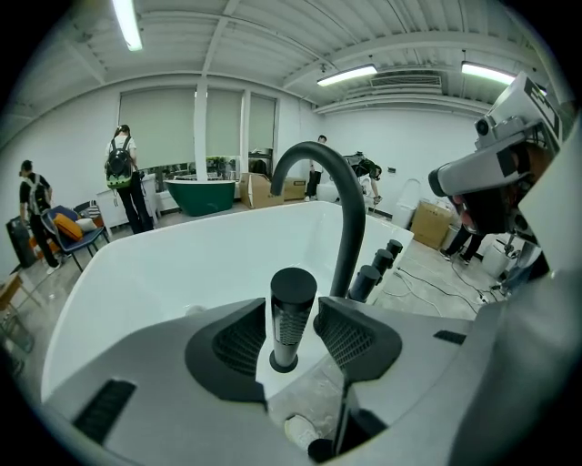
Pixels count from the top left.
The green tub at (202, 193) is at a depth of 188.3 centimeters.
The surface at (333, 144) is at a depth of 323.5 centimeters.
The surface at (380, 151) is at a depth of 243.5 centimeters.
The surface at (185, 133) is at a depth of 182.7 centimeters.
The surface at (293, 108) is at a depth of 268.9 centimeters.
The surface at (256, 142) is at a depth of 272.7 centimeters.
